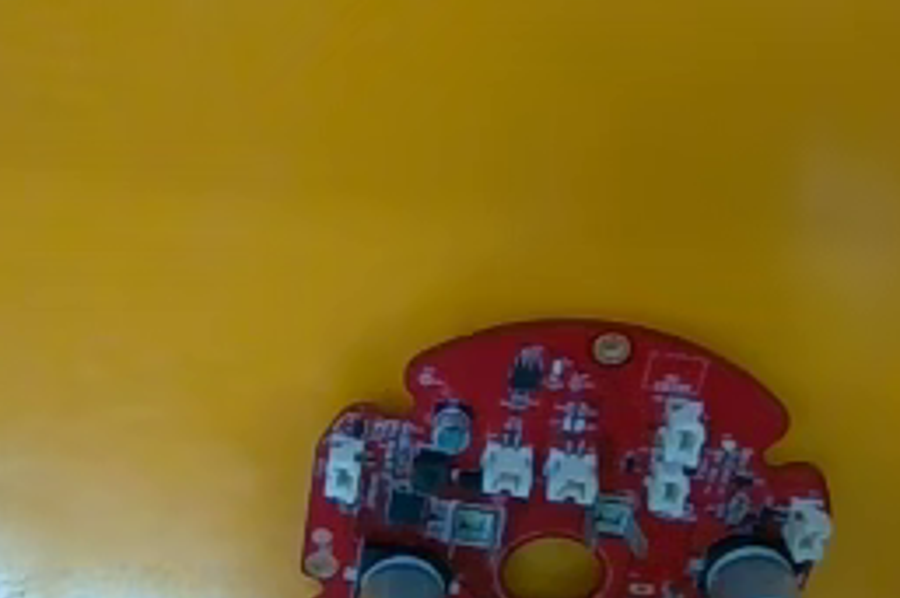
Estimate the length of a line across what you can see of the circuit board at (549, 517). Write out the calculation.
True span ~ 9.2 cm
Edge pixels: (306, 517), (828, 517)
Apparent span = 828 - 306 = 522 px
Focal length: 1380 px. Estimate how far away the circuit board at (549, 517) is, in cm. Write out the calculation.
Depth = focal length * true span / apparent span = 1380 * 9.2 / 522 = 24.3 cm
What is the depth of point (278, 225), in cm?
23.4
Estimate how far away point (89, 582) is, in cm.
26.2
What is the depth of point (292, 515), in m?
0.26
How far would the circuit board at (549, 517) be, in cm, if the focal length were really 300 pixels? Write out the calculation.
Depth = focal length * true span / apparent span = 300 * 9.2 / 522 = 5.3 cm
